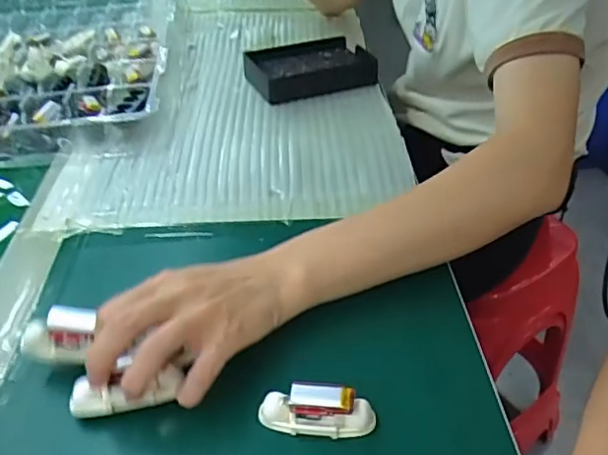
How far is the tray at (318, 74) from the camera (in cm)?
67.5
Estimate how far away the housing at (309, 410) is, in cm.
32.7
